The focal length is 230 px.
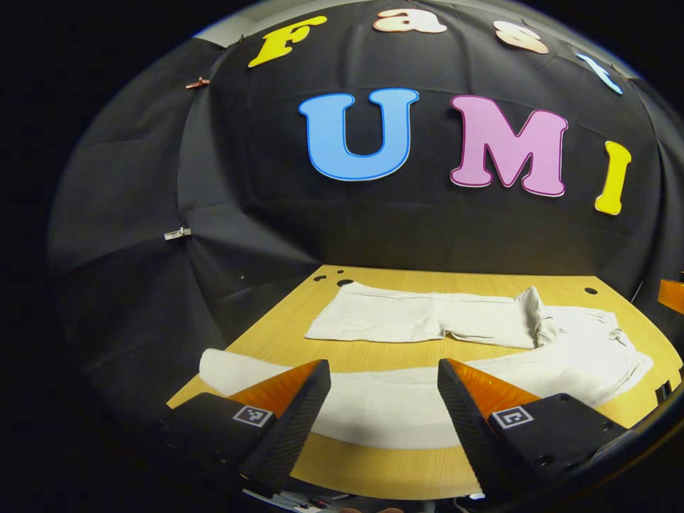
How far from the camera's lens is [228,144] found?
2.144ft

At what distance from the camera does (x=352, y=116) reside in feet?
1.65

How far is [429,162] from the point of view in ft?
1.69

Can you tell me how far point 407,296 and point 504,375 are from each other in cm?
34.5

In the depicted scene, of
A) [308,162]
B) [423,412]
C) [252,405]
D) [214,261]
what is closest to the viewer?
[252,405]

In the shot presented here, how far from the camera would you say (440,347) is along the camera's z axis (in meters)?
0.38

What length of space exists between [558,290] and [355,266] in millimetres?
710

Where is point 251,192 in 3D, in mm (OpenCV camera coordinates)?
(-326, -254, 735)

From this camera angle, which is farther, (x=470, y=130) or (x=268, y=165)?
(x=268, y=165)

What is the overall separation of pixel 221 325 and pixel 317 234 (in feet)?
1.80

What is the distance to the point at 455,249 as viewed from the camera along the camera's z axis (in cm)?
62.2

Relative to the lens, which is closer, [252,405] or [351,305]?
[252,405]

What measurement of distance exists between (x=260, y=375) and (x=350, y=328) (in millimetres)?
230

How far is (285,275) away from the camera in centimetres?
86.6

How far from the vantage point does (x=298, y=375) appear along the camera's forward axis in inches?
4.81

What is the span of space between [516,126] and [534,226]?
342 mm

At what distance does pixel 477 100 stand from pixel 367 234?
1.831ft

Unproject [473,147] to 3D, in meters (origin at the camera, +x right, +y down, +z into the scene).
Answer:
(0.315, -0.321, 0.445)

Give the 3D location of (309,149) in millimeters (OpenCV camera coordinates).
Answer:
(-107, -347, 588)

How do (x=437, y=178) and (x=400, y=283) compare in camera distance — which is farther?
(x=400, y=283)

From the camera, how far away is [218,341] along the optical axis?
73.8cm

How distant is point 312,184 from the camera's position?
0.66 meters

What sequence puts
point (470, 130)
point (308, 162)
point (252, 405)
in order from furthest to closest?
point (308, 162)
point (470, 130)
point (252, 405)
